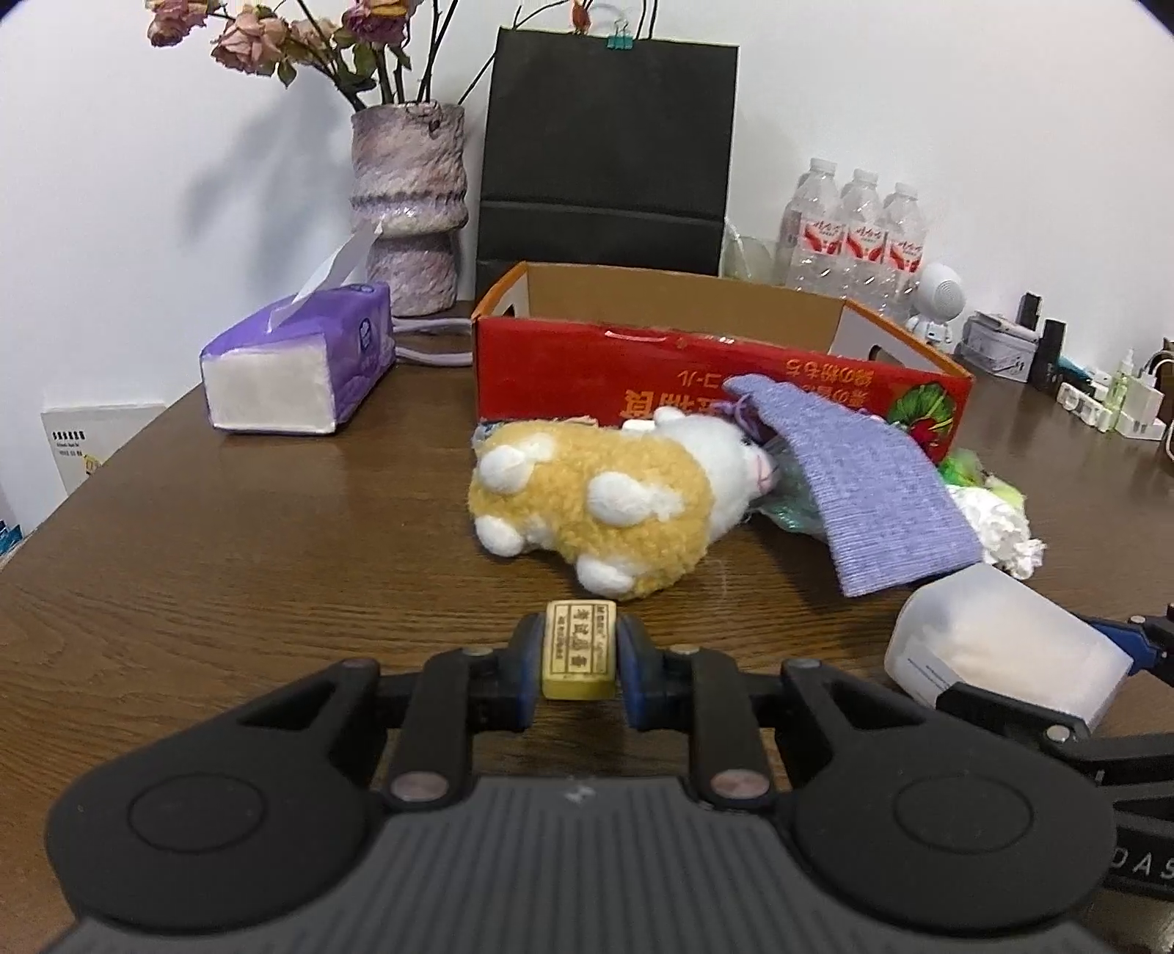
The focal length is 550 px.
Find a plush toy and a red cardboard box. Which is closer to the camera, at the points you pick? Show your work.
Plush toy: at (633, 505), depth ≈ 18.8 cm
Red cardboard box: at (609, 346), depth ≈ 29.8 cm
Depths: 18.8 < 29.8
Closer: plush toy
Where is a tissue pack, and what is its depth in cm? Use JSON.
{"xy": [299, 372], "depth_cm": 29.9}
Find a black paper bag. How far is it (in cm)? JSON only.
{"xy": [605, 147], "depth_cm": 48.4}
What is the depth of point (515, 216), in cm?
51.6
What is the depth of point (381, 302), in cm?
38.5
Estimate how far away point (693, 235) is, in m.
0.524
